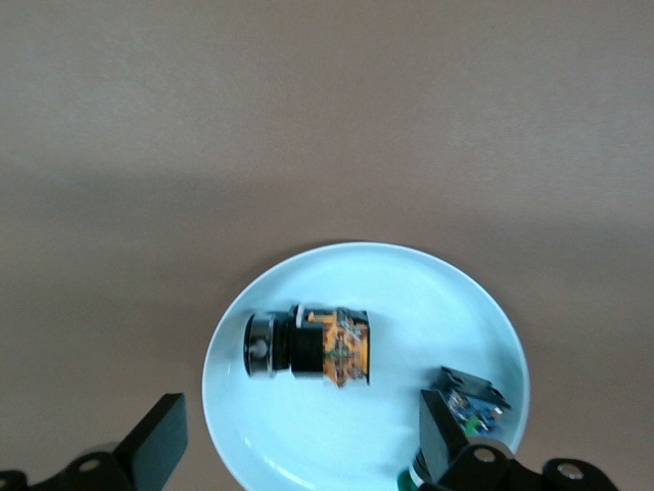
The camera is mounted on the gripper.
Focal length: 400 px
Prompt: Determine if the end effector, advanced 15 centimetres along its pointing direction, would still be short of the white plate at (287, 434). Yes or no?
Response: no

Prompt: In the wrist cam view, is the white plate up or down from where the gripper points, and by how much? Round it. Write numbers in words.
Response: down by six centimetres

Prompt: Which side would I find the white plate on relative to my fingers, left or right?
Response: left

